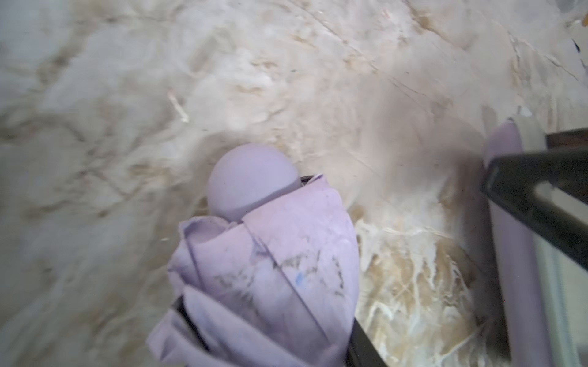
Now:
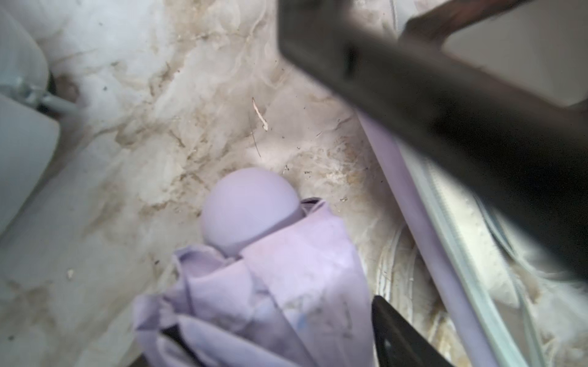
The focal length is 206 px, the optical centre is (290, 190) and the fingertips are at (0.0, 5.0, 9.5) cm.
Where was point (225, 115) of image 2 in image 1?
[135, 106]
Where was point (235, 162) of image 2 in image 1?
[147, 157]
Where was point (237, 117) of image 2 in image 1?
[150, 108]
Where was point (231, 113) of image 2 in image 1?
[142, 104]
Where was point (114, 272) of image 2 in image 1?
out of view
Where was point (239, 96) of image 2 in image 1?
[153, 85]
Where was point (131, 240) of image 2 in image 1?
[14, 247]
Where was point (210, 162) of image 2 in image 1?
[117, 158]
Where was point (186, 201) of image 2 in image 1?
[87, 201]
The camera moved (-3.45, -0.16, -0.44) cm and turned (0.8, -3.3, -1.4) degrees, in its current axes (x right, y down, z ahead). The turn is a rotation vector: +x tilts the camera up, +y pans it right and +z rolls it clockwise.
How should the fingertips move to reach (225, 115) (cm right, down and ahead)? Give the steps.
Same point in image 1: (135, 106)
Lens distortion: small
Without the rotation = (135, 106) rotated by (-0.8, 3.3, 1.4) degrees = (156, 109)
Parallax in x = 156 - 225 = -69 px
Pixels from centre = 156 - 290 = -134 px
Depth = (focal length * move right - pixels from centre * move ahead) / parallax = (206 * (-3.45) - (-134) * (-0.44)) / (-69) = (-710.7 - 58.96) / (-69) = -769.66 / (-69) = 11.2 cm
Right of the camera ~ -3.5 cm
Down from the camera ~ -3.8 cm
From the fingertips = (right, down, depth) - fingertips = (-3.5, -3.8, 11.2) - (0.0, 5.0, 9.5) = (-3.5, -8.8, 1.7) cm
Between the fingers? no
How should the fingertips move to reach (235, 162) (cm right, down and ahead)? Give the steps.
Same point in image 1: (147, 157)
Lens distortion: small
Without the rotation = (147, 157) rotated by (-0.8, 3.3, 1.4) degrees = (165, 158)
Parallax in x = 165 - 235 = -70 px
Pixels from centre = 165 - 290 = -125 px
Depth = (focal length * move right - pixels from centre * move ahead) / parallax = (206 * (-3.45) - (-125) * (-0.44)) / (-70) = (-710.7 - 55) / (-70) = -765.7 / (-70) = 10.9 cm
Right of the camera = (x - centre x) * depth / focal length = (235 - 290) * 10.9 / 206 = -2.9 cm
Down from the camera = (y - centre y) * depth / focal length = (162 - 190) * 10.9 / 206 = -1.5 cm
From the fingertips = (right, down, depth) - fingertips = (-2.9, -1.5, 10.9) - (0.0, 5.0, 9.5) = (-2.9, -6.5, 1.4) cm
Between the fingers? no
